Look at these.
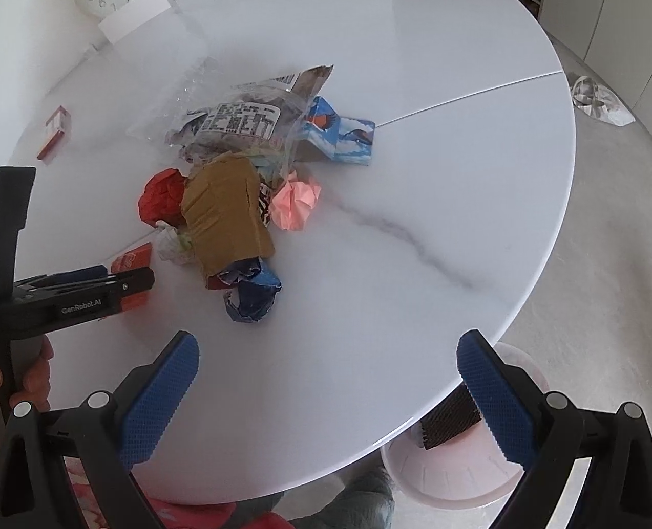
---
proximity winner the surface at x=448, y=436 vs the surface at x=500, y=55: The surface at x=500, y=55.
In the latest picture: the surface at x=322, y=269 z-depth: 22 cm.
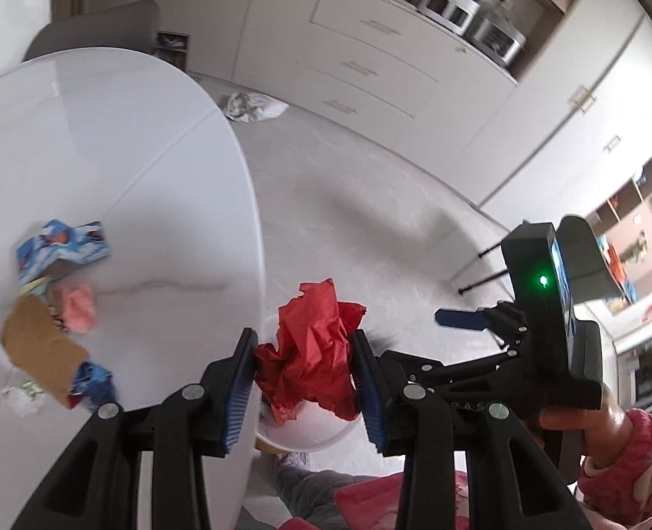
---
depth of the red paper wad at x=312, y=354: 10 cm.
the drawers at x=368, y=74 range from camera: 141 cm.
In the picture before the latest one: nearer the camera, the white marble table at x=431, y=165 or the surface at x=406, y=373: The surface at x=406, y=373.
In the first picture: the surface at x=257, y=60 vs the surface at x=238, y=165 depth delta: 12 cm.
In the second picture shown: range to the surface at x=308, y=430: 51 cm.
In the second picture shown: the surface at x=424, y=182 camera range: 182 cm.
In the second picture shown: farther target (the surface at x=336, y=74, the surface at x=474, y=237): The surface at x=474, y=237.
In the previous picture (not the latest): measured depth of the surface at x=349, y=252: 22 cm.
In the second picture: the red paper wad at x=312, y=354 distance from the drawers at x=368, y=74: 175 cm.
